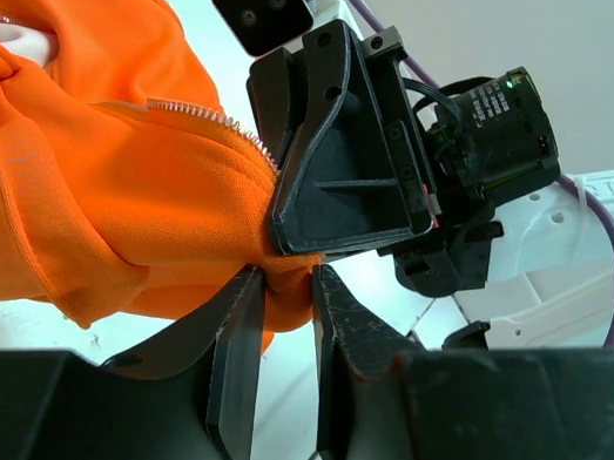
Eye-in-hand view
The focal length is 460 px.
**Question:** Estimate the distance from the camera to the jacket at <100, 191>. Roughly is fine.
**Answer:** 151 mm

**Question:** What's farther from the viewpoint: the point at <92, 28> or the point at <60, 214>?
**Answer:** the point at <92, 28>

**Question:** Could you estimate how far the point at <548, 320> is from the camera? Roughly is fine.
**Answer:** 433 mm

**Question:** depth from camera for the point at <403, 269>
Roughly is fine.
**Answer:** 310 mm

